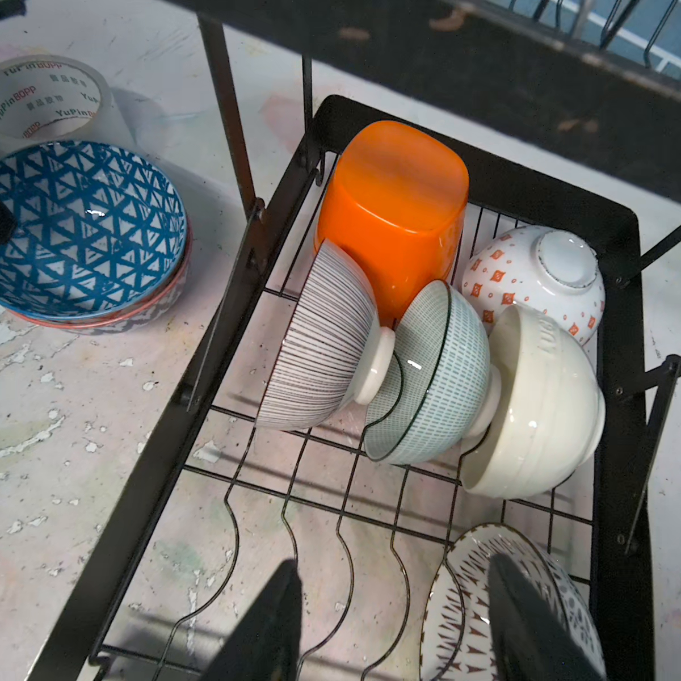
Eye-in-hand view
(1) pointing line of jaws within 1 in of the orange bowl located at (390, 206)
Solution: no
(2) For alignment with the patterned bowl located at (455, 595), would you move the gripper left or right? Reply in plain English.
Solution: In the photo, the patterned bowl located at (455, 595) is found to the right of the gripper.
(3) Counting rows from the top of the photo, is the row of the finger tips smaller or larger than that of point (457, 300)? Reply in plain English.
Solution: The row number is larger for the finger tips.
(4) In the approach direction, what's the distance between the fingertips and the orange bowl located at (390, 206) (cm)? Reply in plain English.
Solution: Looking down the gripper's axis, the fingertips are behind the orange bowl located at (390, 206) by 19.1 cm.
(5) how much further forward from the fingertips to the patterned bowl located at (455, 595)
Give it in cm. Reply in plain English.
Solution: Along where the gripper points, the separation between its tips and the patterned bowl located at (455, 595) is 9.3 cm.
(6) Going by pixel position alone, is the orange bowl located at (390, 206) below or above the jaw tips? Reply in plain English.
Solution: The orange bowl located at (390, 206) appears above the jaw tips in the photo.
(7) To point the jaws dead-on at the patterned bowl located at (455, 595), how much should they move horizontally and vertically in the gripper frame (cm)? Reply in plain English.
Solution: The alignment correction needed for the patterned bowl located at (455, 595) in the gripper frame is 4.3 cm right and 14.9 cm down.
